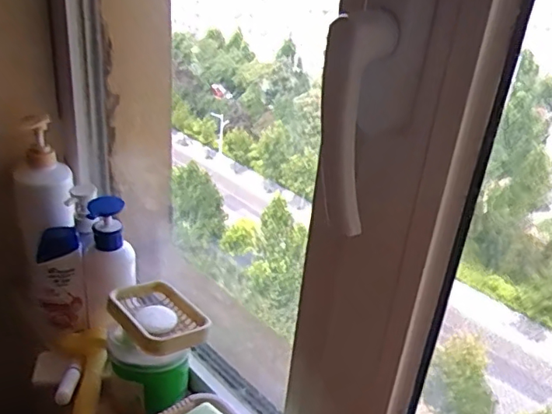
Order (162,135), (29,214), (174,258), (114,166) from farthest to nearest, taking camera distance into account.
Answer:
(174,258) → (162,135) → (114,166) → (29,214)

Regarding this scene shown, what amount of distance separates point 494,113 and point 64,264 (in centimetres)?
54.3

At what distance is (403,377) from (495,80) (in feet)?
0.759

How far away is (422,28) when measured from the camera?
1.020ft

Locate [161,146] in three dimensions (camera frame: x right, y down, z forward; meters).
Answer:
(-0.219, -0.115, 1.040)

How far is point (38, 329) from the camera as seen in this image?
28.81 inches

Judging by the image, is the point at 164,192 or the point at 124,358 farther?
the point at 164,192

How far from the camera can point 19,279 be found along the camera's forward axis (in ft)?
2.662

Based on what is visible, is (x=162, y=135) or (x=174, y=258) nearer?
(x=162, y=135)

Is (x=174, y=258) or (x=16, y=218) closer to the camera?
(x=16, y=218)

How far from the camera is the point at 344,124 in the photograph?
1.004 ft

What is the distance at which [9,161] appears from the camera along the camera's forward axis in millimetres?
730

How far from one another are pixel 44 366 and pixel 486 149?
22.43 inches

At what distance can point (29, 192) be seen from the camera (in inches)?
28.45

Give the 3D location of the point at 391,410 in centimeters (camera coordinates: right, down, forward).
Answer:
(9.3, 16.4, 43.8)

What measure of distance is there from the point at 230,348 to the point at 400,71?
40.3cm

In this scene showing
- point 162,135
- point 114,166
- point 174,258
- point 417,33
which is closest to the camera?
point 417,33

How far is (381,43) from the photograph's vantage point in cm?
29.7

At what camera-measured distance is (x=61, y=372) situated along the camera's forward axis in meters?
0.658

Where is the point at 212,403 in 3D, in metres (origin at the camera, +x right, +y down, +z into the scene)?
(-0.071, 0.220, 0.609)

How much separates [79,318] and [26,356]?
198 millimetres

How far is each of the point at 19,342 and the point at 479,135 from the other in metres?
0.763

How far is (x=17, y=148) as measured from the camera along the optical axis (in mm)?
724
